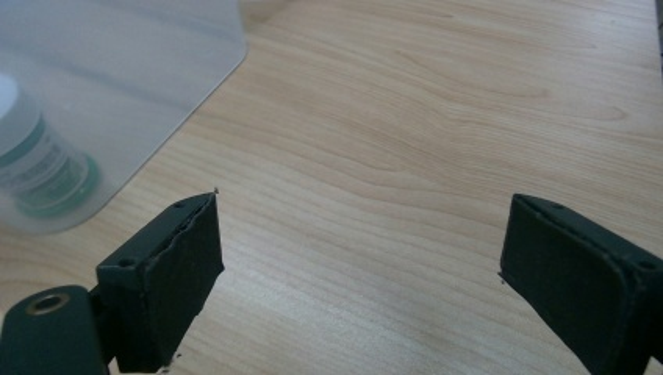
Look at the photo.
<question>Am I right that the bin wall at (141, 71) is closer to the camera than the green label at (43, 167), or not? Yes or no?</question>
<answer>No</answer>
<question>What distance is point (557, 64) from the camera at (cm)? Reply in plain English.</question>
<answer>From where the picture was taken, point (557, 64) is about 22.3 centimetres away.</answer>
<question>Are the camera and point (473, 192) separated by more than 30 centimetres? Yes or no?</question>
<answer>No</answer>
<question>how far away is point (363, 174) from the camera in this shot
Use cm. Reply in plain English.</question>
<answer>The estimated depth of point (363, 174) from the camera is 17.8 centimetres.</answer>
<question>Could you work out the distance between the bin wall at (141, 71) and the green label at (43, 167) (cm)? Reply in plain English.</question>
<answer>Going straight from the bin wall at (141, 71) to the green label at (43, 167) covers 10.6 centimetres.</answer>
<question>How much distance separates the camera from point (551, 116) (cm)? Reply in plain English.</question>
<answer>Measured from the camera, point (551, 116) is 19.7 centimetres away.</answer>
